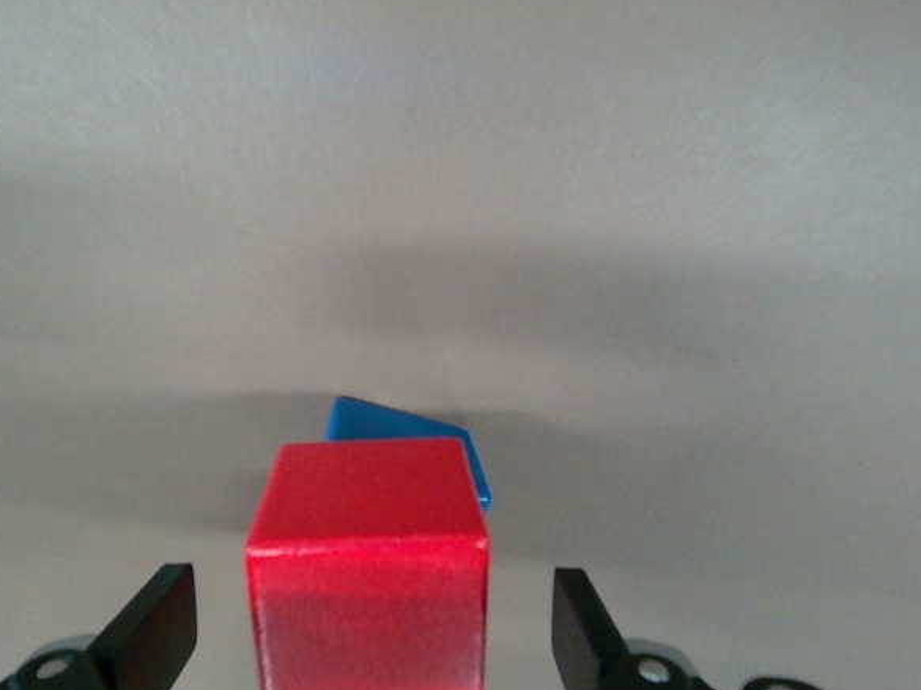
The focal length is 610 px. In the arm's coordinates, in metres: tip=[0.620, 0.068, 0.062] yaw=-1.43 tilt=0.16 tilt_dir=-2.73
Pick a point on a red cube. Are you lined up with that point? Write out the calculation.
Red cube: at (366, 596)
Going straight down, the gripper lands at: (381, 583)
Gap right in the picture ≈ -0.002 m
Gap up in the picture ≈ 0.020 m, ignoring height (the point only appears below the landing spot because of the viewpoint)
Picture right, in the arm's axes = (cos(yaw), sin(yaw)) = (cos(-1.43), sin(-1.43)) = (0.140, -0.990)
Picture up, in the arm's axes = (-sin(yaw), cos(yaw)) = (0.990, 0.140)
Move = gap right · picture right + gap up · picture up = -0.002 · (0.140, -0.990) + 0.020 · (0.990, 0.140) = (0.020, 0.005) m
New position = tip + move = (0.620, 0.068) + (0.020, 0.005) = (0.640, 0.073) m
Distance to move = √(0.020² + 0.005²) = 0.021 m
Lined up (within 0.02 m)? 0.021 ≥ 0.02, so no
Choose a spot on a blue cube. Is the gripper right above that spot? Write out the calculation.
Blue cube: at (366, 421)
Going straight down, the gripper lands at: (381, 583)
Gap right in the picture ≈ -0.004 m
Gap up in the picture ≈ 0.026 m
Picture right, in the arm's axes = (cos(yaw), sin(yaw)) = (cos(-1.43), sin(-1.43)) = (0.140, -0.990)
Picture up, in the arm's axes = (-sin(yaw), cos(yaw)) = (0.990, 0.140)
Move = gap right · picture right + gap up · picture up = -0.004 · (0.140, -0.990) + 0.026 · (0.990, 0.140) = (0.025, 0.008) m
New position = tip + move = (0.620, 0.068) + (0.025, 0.008) = (0.645, 0.076) m
Distance to move = √(0.025² + 0.008²) = 0.026 m
Lined up (within 0.02 m)? 0.026 ≥ 0.02, so no
